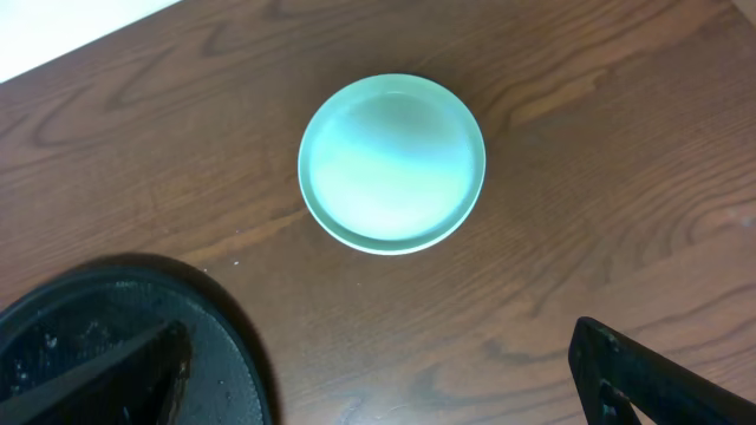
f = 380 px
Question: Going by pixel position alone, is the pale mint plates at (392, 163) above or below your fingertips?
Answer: above

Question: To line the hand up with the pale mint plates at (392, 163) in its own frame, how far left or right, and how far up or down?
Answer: right by 1.7 centimeters; down by 5.0 centimeters

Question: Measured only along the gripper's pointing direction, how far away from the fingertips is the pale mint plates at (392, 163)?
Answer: 31.2 centimeters

